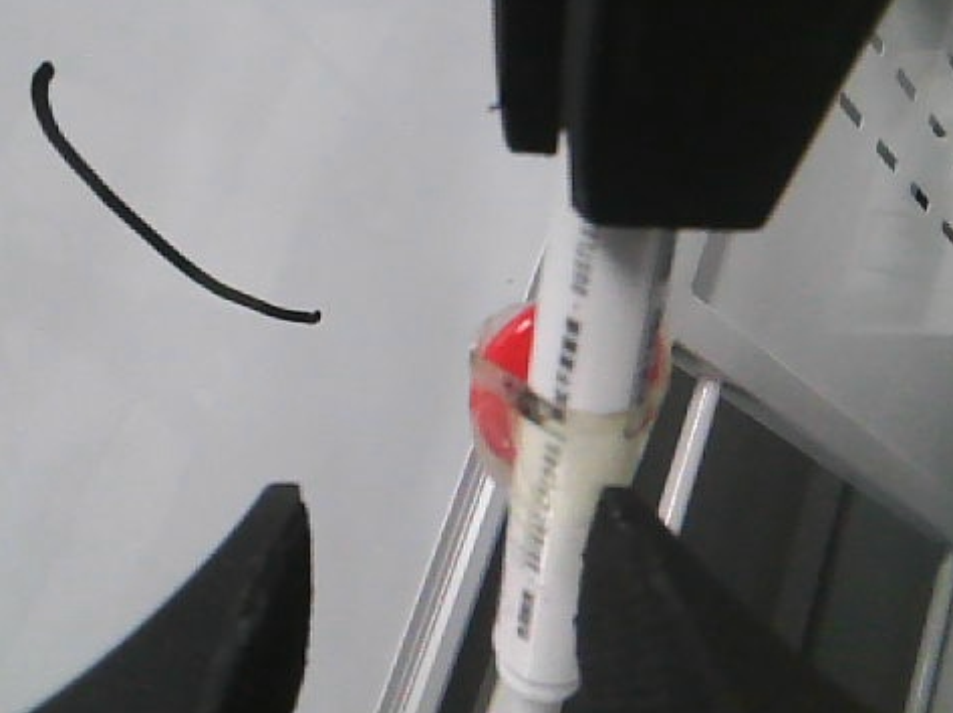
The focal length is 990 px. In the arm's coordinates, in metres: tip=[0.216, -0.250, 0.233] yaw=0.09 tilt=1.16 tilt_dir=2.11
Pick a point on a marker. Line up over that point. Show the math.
Marker: at (579, 438)
Where the gripper would land: (536, 591)
Error right in the image ≈ 0.016 m
Error up in the image ≈ 0.013 m
Image right, in the arm's axes = (cos(yaw), sin(yaw)) = (cos(0.09), sin(0.09)) = (0.996, 0.090)
Image up, in the arm's axes = (-sin(yaw), cos(yaw)) = (-0.090, 0.996)
Move = error right × image right + error up × image up = 0.016 × (0.996, 0.090) + 0.013 × (-0.090, 0.996) = (0.015, 0.014) m
Goal = tip + move = (0.216, -0.250) + (0.015, 0.014) = (0.231, -0.236) m
Distance to move = √(0.015² + 0.014²) = 0.021 m
Lined up already (within 0.02 m)? 0.021 ≥ 0.02, so no
